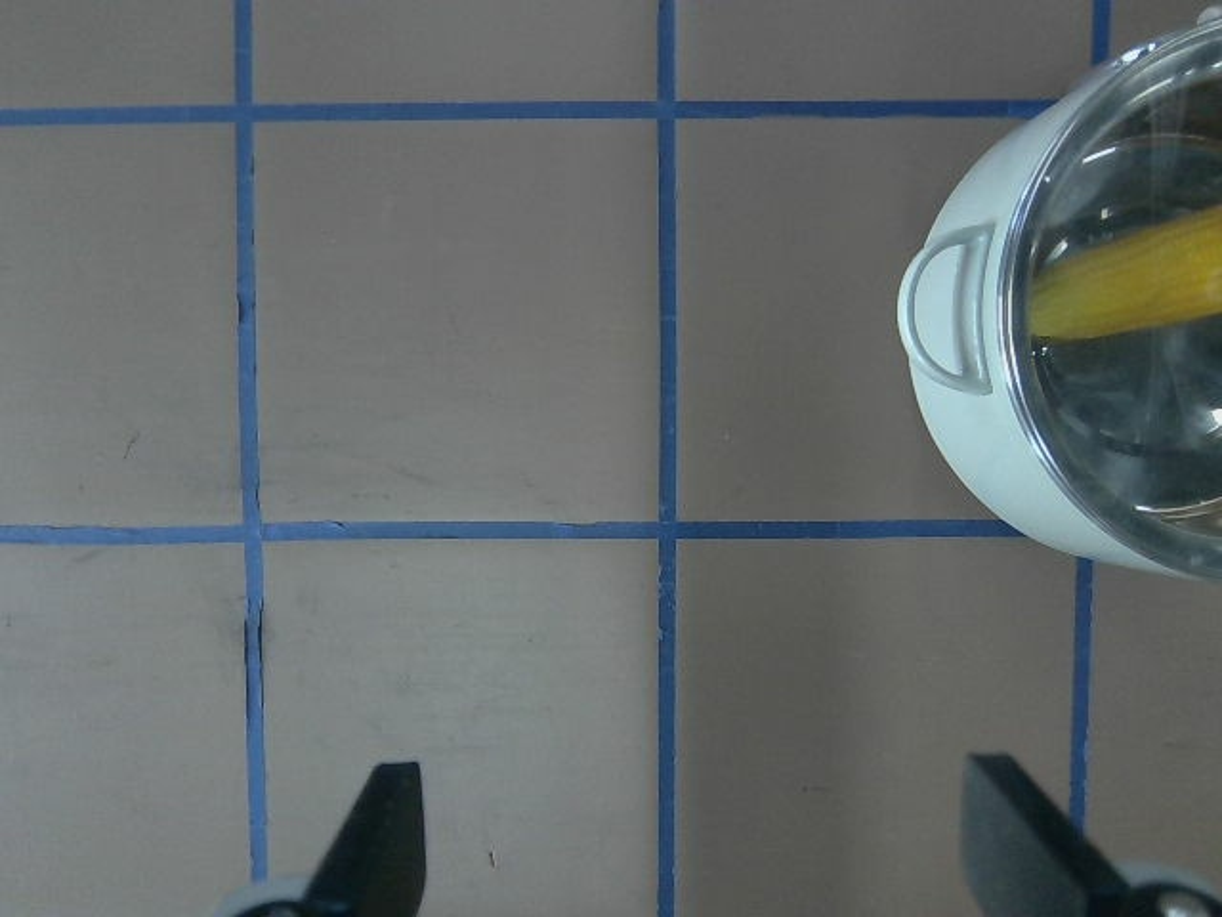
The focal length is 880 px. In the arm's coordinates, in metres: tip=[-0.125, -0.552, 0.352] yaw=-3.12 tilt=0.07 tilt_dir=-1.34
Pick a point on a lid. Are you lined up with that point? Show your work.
Lid: pixel (1114, 256)
Where the gripper would land: (647, 541)
Offset right in the image ~ 0.222 m
Offset up in the image ~ 0.143 m
Image right, in the arm's axes = (cos(yaw), sin(yaw)) = (cos(-3.12), sin(-3.12)) = (-1.000, -0.022)
Image up, in the arm's axes = (-sin(yaw), cos(yaw)) = (0.022, -1.000)
Move = offset right * image right + offset up * image up = 0.222 * (-1.000, -0.022) + 0.143 * (0.022, -1.000) = (-0.219, -0.148) m
Goal = tip + move = (-0.125, -0.552) + (-0.219, -0.148) = (-0.344, -0.700) m
Length of the move = sqrt((-0.219)**2 + (-0.148)**2) = 0.264 m
Lined up (within 0.02 m)? 0.264 >= 0.02, so no
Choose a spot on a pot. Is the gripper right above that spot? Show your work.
Pot: pixel (1062, 285)
Where the gripper would land: (647, 541)
Offset right in the image ~ 0.199 m
Offset up in the image ~ 0.131 m
Image right, in the arm's axes = (cos(yaw), sin(yaw)) = (cos(-3.12), sin(-3.12)) = (-1.000, -0.022)
Image up, in the arm's axes = (-sin(yaw), cos(yaw)) = (0.022, -1.000)
Move = offset right * image right + offset up * image up = 0.199 * (-1.000, -0.022) + 0.131 * (0.022, -1.000) = (-0.196, -0.135) m
Goal = tip + move = (-0.125, -0.552) + (-0.196, -0.135) = (-0.321, -0.687) m
Length of the move = sqrt((-0.196)**2 + (-0.135)**2) = 0.238 m
Lined up (within 0.02 m)? 0.238 >= 0.02, so no
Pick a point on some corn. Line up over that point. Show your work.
Corn: pixel (1156, 277)
Where the gripper would land: (647, 541)
Offset right in the image ~ 0.239 m
Offset up in the image ~ 0.132 m
Image right, in the arm's axes = (cos(yaw), sin(yaw)) = (cos(-3.12), sin(-3.12)) = (-1.000, -0.022)
Image up, in the arm's axes = (-sin(yaw), cos(yaw)) = (0.022, -1.000)
Move = offset right * image right + offset up * image up = 0.239 * (-1.000, -0.022) + 0.132 * (0.022, -1.000) = (-0.236, -0.137) m
Goal = tip + move = (-0.125, -0.552) + (-0.236, -0.137) = (-0.361, -0.689) m
Length of the move = sqrt((-0.236)**2 + (-0.137)**2) = 0.273 m
Lined up before moving (within 0.02 m)? 0.273 >= 0.02, so no
